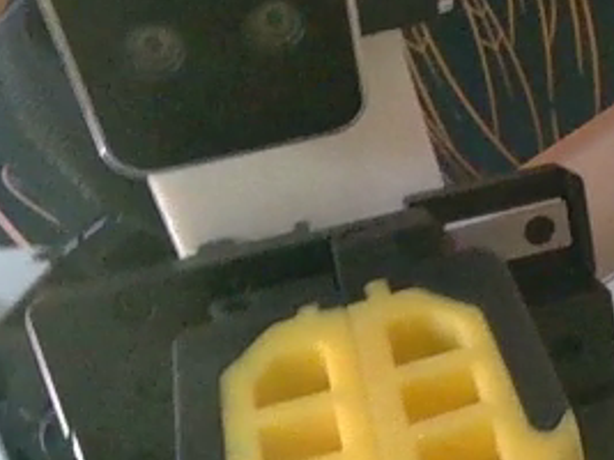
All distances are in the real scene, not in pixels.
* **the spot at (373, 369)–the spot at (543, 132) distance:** 70 cm
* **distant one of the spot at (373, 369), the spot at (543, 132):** The spot at (543, 132)
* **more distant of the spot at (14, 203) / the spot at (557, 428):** The spot at (14, 203)
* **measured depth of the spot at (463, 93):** 77 cm
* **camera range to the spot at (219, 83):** 15 cm
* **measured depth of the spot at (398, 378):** 12 cm
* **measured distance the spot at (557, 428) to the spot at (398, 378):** 2 cm
